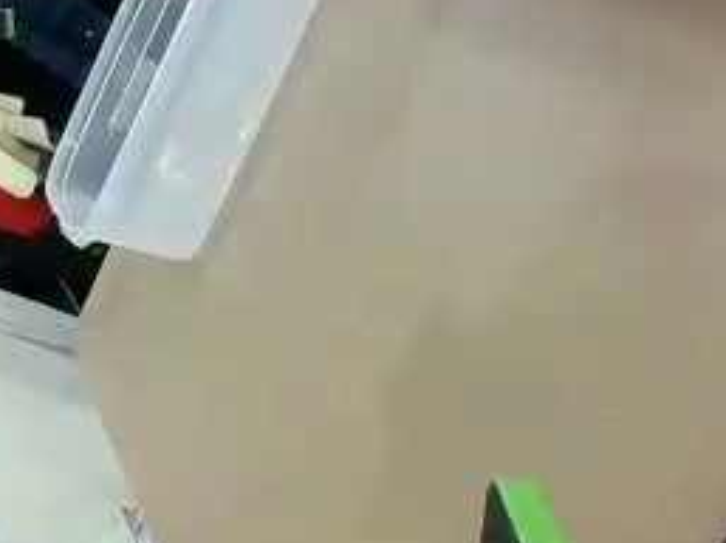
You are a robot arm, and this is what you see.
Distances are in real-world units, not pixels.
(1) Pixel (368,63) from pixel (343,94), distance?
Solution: 30 millimeters
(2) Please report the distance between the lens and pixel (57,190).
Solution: 876 millimeters
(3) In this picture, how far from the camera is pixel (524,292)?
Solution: 473 millimeters
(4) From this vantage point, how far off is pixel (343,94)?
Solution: 703 millimeters
